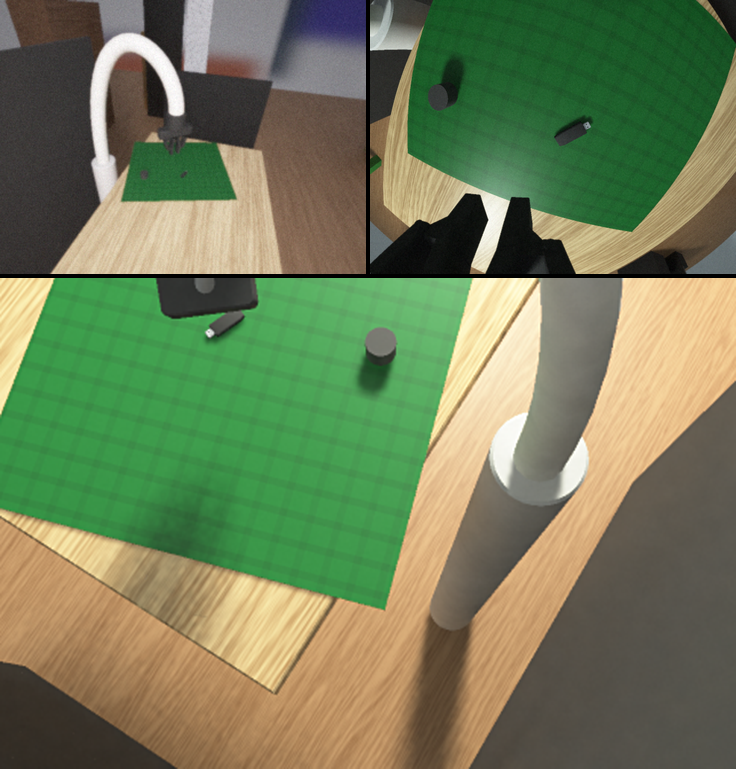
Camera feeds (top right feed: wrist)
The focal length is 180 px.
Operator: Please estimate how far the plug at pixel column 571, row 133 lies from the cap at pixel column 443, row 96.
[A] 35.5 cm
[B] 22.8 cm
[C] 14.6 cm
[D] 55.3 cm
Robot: C
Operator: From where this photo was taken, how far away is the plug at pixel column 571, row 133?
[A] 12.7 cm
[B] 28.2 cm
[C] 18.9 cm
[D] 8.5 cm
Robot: C
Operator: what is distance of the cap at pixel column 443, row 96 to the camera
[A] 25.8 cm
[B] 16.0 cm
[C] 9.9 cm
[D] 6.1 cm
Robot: B
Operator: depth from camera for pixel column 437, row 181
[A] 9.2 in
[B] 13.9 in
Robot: A
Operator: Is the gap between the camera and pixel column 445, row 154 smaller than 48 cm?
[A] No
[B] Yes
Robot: B
